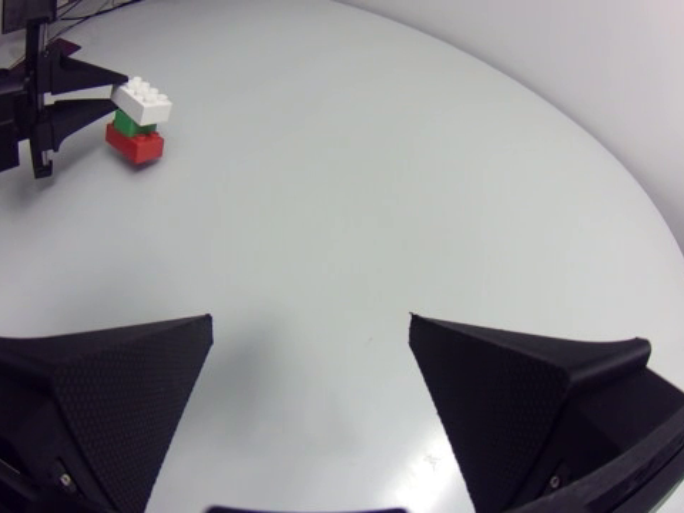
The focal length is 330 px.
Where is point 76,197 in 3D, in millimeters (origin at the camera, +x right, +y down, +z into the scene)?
(-263, -56, 240)

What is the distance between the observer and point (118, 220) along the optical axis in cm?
23.7

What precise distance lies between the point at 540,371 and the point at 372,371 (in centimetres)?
16.9

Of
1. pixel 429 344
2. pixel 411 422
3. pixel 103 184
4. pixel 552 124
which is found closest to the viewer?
pixel 429 344

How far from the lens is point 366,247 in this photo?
0.261m

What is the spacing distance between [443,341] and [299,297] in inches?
5.97

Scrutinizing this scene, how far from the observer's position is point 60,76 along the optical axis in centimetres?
14.9

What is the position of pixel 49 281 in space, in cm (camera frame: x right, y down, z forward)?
(-25.0, 2.6, 19.4)

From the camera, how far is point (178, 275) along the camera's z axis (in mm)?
223

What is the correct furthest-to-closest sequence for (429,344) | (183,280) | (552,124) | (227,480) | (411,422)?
(552,124), (183,280), (411,422), (227,480), (429,344)

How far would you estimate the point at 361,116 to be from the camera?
351 millimetres

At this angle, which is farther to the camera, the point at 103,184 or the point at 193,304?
the point at 103,184

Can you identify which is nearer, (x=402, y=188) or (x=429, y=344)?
(x=429, y=344)

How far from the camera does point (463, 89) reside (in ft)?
1.437

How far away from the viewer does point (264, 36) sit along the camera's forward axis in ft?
1.467

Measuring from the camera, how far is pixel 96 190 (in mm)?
248

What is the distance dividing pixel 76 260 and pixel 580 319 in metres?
0.472

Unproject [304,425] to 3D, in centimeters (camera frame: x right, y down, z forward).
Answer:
(-2.2, 10.8, 18.7)

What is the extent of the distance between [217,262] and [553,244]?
0.331 m

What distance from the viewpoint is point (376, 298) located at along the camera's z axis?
0.239 m

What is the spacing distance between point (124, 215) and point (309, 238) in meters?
0.168

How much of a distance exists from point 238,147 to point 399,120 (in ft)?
0.623

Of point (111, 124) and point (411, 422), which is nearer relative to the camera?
point (411, 422)
